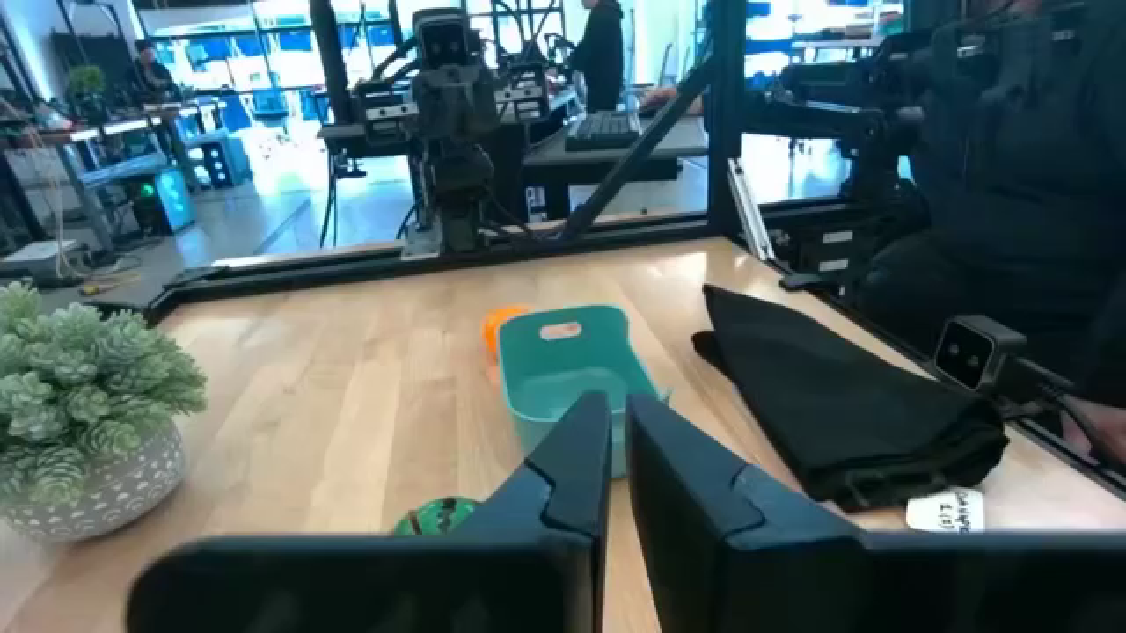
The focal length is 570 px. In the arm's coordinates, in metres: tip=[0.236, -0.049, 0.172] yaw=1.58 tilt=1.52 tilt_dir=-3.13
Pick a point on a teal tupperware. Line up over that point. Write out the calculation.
Teal tupperware: at (565, 350)
Where the gripper would land: below the image
Offset right in the image ≈ -0.024 m
Offset up in the image ≈ 0.341 m
Image right, in the arm's axes = (cos(yaw), sin(yaw)) = (cos(1.58), sin(1.58)) = (-0.009, 1.000)
Image up, in the arm's axes = (-sin(yaw), cos(yaw)) = (-1.000, -0.009)
Move = offset right · image right + offset up · image up = -0.024 · (-0.009, 1.000) + 0.341 · (-1.000, -0.009) = (-0.341, -0.027) m
New position = tip + move = (0.236, -0.049) + (-0.341, -0.027) = (-0.105, -0.076) m
Distance to move = √((-0.341)² + (-0.027)²) = 0.342 m
Already lined up (within 0.02 m)? 0.342 ≥ 0.02, so no
